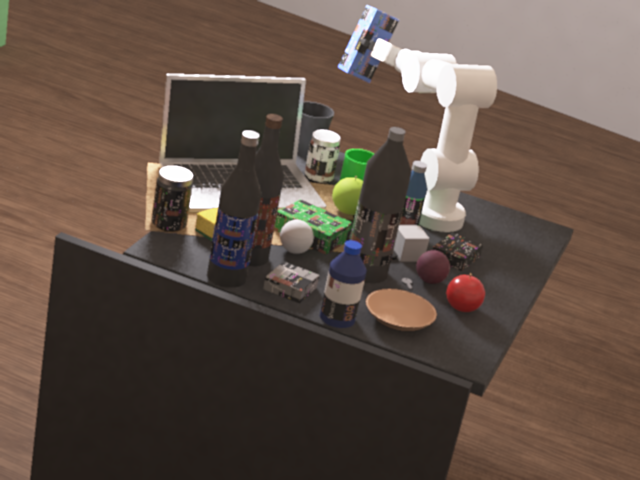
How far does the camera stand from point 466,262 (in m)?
2.853

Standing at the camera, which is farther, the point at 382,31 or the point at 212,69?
the point at 212,69

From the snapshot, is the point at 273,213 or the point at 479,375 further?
the point at 273,213

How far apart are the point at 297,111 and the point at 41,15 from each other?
2.680 meters

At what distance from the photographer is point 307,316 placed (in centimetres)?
258.1

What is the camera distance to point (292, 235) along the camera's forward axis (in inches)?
108.09

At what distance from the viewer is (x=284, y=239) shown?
2755 millimetres

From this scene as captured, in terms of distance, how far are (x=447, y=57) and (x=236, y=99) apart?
49.4 cm

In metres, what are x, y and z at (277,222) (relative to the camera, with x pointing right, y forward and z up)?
(-0.087, 2.847, 0.036)

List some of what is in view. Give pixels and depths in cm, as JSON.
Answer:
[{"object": "box", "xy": [320, 224], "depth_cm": 282.1}, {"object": "jar", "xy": [172, 199], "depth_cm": 273.2}]

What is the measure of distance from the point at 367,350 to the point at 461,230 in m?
0.828

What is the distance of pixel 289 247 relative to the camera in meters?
2.756

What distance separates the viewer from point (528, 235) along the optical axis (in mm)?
3056

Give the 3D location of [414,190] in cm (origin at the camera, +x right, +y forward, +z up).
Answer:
(19.5, 287.3, 10.2)

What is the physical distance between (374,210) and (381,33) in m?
0.791

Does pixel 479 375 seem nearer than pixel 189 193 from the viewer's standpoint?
Yes

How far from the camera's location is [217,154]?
306.0 cm

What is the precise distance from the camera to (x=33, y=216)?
4039 millimetres
